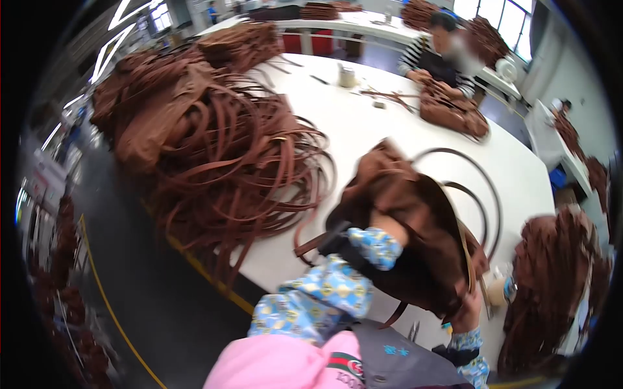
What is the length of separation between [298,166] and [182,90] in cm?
45.9

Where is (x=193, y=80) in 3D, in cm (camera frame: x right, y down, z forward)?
(-37.3, -35.9, 43.1)

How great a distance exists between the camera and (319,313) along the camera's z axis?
0.24 m

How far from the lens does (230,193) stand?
49.7cm

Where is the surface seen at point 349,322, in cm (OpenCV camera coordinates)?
(5.2, 20.9, 28.6)

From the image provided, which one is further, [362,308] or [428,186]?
[428,186]

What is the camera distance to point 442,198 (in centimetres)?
27.9

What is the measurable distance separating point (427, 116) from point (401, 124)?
137 millimetres

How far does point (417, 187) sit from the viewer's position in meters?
0.30

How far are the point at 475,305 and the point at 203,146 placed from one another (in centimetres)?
68.4

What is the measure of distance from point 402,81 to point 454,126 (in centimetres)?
40.0

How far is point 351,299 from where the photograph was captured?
0.780ft

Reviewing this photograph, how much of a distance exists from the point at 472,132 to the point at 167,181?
1170 mm

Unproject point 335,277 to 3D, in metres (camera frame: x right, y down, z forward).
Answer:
(0.024, 0.105, 0.253)

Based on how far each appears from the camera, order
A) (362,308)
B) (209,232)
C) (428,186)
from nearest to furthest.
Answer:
(362,308)
(428,186)
(209,232)

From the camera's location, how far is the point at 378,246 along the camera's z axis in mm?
259

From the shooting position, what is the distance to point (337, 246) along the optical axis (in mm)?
294

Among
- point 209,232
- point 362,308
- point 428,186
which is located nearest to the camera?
point 362,308

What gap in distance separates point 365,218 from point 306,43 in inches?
87.63

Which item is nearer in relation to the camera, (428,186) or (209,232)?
(428,186)

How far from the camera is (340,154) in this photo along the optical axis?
0.65 meters

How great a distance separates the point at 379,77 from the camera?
2.903ft
